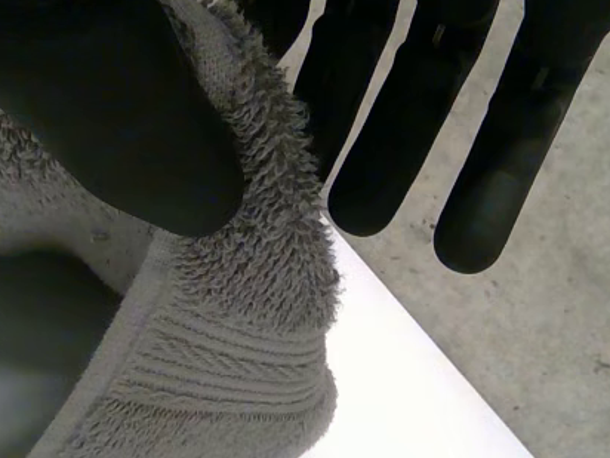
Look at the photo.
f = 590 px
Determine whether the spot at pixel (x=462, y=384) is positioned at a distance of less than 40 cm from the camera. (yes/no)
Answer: No.
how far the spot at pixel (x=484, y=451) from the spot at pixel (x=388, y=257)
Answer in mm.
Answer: Approximately 214 mm.
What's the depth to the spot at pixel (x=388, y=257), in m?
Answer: Approximately 0.613 m.
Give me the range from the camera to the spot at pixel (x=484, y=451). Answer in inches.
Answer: Approximately 18.8 in.
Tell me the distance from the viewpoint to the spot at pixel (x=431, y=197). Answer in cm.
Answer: Approximately 59.1 cm.
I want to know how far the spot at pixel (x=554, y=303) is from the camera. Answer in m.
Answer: Approximately 0.550 m.
